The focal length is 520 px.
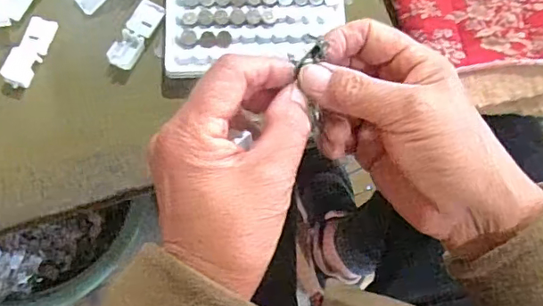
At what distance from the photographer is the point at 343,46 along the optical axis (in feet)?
0.911

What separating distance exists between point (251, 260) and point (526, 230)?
0.128m

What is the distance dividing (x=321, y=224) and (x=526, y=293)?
1.735 feet

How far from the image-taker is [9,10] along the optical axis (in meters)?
0.369

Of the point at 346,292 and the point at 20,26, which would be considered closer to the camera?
the point at 20,26

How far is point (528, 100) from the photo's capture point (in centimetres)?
38.3

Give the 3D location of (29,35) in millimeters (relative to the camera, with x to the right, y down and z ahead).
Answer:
(-175, -85, 370)

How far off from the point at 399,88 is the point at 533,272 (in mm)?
106

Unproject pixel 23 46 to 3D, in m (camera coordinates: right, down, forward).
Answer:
(-0.178, -0.076, 0.366)

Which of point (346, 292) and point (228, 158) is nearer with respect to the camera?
point (228, 158)

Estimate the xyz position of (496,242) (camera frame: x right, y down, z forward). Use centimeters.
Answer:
(10.8, 4.3, 25.7)

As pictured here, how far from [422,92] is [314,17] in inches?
6.19

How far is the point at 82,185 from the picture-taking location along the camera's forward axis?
35.4 centimetres

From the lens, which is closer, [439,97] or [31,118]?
[439,97]

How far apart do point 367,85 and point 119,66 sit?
0.643 ft

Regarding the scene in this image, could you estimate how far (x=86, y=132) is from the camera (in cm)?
36.2

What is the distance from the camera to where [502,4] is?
392mm

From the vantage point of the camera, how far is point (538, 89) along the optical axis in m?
0.375

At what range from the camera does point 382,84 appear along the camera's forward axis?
0.842 ft

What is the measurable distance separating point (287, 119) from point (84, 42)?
0.669 feet

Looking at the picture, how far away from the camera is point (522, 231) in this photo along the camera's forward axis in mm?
248

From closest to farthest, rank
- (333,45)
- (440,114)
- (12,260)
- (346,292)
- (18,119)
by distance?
(440,114), (333,45), (18,119), (346,292), (12,260)

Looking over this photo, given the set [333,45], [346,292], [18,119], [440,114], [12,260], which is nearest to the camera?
[440,114]
